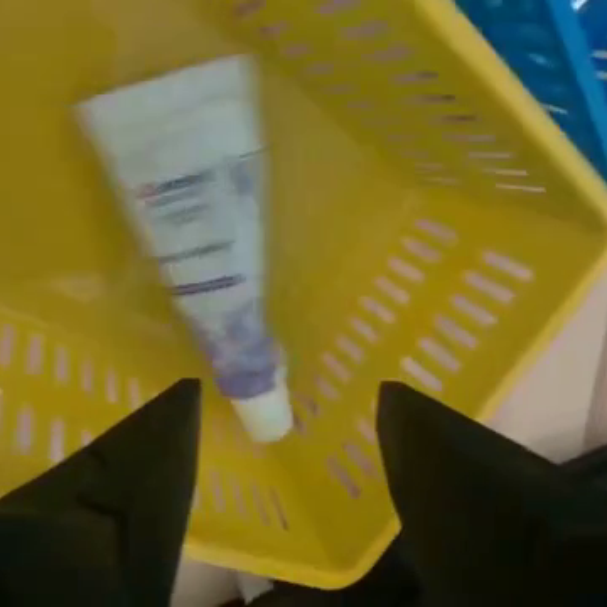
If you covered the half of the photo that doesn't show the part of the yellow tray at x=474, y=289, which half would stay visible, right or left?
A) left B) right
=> B) right
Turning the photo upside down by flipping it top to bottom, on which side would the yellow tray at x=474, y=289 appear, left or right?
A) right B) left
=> A) right
